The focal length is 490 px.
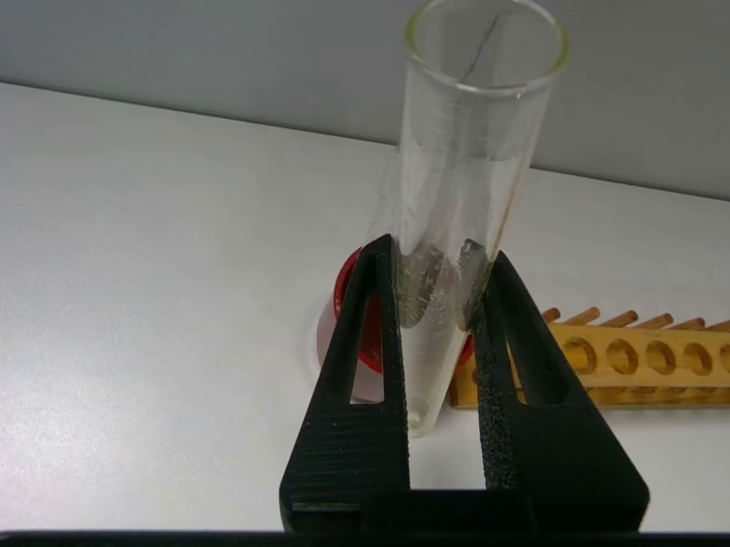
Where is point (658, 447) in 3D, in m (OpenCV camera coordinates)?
(0.227, 0.135, 0.367)

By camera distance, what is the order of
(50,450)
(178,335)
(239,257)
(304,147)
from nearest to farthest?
(50,450) < (178,335) < (239,257) < (304,147)

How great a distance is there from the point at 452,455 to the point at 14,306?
0.29m

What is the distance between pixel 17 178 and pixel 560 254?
0.42 metres

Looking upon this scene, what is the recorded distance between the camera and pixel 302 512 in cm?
6.7

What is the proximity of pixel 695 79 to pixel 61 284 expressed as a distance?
1.534 feet

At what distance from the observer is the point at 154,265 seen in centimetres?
33.5

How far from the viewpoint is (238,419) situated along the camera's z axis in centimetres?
30.6

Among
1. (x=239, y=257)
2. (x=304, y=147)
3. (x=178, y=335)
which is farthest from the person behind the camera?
(x=304, y=147)

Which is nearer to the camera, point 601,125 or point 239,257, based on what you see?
point 239,257

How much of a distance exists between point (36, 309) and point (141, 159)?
0.415 feet

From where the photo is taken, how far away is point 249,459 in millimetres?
298

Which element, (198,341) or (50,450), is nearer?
(50,450)

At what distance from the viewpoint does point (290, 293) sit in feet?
1.15

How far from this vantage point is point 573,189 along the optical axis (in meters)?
0.46

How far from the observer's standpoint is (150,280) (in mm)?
330

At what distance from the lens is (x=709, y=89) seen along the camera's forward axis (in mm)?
362

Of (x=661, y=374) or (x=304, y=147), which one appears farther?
(x=304, y=147)

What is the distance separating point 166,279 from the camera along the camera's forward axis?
1.093ft

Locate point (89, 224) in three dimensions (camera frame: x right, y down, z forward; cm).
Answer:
(-18.5, -3.3, 33.7)

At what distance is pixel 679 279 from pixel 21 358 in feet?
1.70

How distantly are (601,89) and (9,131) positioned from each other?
43.2cm

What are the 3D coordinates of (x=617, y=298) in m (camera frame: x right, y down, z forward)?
(0.220, 0.022, 0.416)
